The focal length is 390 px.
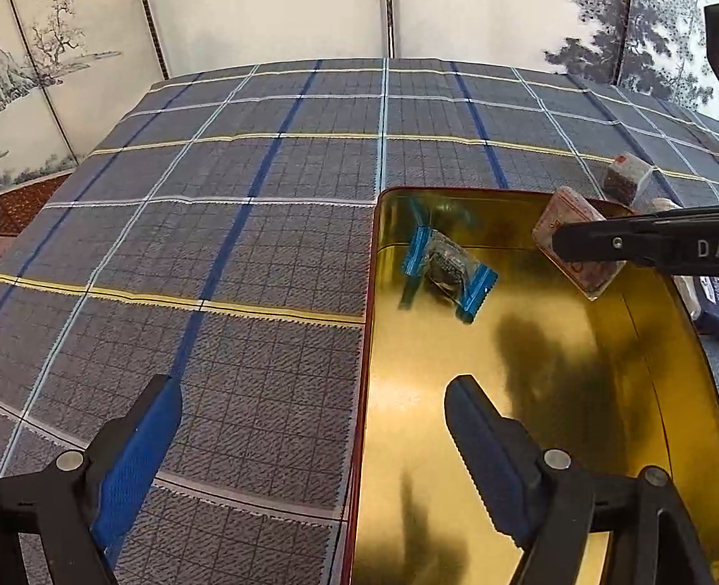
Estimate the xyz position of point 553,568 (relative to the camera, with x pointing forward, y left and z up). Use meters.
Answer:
(0.048, -0.035, -0.047)

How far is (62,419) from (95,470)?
169 mm

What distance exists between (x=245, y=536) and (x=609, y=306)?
0.828 feet

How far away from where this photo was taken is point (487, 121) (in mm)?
385

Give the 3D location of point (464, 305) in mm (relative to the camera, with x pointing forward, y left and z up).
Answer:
(217, -60, -7)

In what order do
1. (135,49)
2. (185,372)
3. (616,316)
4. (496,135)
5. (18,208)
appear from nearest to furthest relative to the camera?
(185,372) < (616,316) < (496,135) < (135,49) < (18,208)

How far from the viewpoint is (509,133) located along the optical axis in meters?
0.368

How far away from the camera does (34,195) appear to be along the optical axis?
3.349 ft

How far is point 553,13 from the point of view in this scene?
21.29 inches

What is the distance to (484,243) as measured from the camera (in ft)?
0.819

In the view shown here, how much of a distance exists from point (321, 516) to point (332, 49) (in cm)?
76.5

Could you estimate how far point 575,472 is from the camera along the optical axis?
2.77 inches

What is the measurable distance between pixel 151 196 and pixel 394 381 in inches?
10.72

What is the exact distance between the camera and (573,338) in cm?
21.2

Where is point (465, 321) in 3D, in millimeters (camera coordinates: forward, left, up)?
(222, -62, -17)

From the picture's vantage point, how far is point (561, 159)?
0.338m

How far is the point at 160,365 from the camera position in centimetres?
20.2

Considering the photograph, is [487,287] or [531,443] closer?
[531,443]

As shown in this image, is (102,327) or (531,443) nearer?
(531,443)

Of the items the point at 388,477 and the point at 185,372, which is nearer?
the point at 388,477

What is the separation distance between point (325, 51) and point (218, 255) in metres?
0.604

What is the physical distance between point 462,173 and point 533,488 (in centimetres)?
28.8

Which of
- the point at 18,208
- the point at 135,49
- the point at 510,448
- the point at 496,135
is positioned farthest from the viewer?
the point at 18,208
